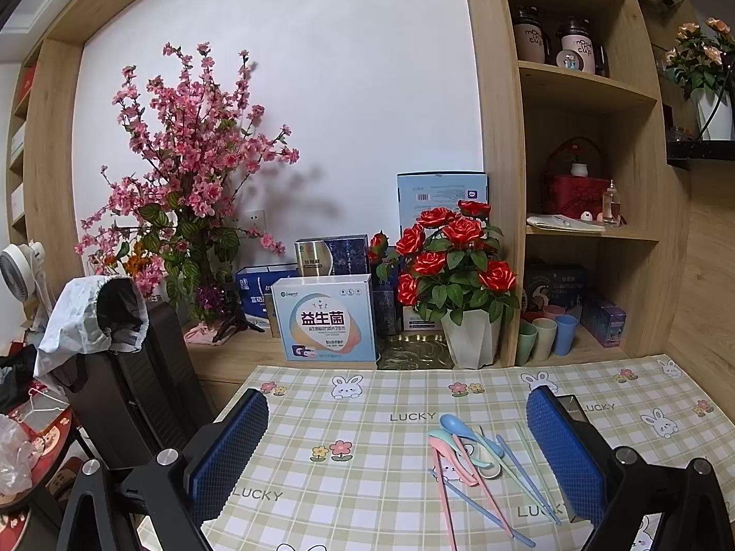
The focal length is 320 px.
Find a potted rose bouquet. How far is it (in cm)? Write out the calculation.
Location: (459, 264)
Opposite edges: (416, 221), (502, 318)
Span in pixels = sqrt((502 - 416)^2 + (318 - 221)^2) = 130 px
Real span: about 28.3 cm
Depth = focal length * real span / span in pixels = 320 * 28.3 / 130 = 69.7 cm
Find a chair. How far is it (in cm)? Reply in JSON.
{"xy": [138, 368], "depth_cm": 57.5}
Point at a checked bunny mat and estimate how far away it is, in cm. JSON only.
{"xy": [345, 513], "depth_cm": 40.3}
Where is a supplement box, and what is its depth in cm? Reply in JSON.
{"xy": [327, 319], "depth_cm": 84.6}
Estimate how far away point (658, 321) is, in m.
0.683
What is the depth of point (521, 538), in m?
0.329
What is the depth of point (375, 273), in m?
0.910
